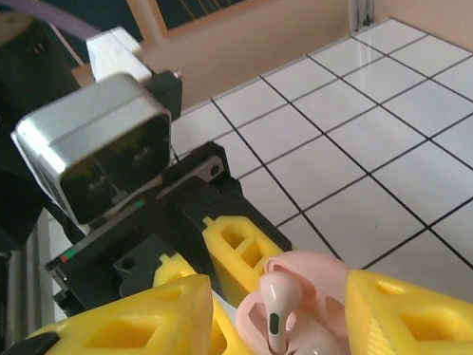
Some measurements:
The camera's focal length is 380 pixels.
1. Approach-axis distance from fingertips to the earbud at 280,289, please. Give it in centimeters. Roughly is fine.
2 centimetres or so.
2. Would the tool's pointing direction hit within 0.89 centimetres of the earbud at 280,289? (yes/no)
No
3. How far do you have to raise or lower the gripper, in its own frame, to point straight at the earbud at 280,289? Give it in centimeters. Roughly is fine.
Move the gripper 2 centimetres down.
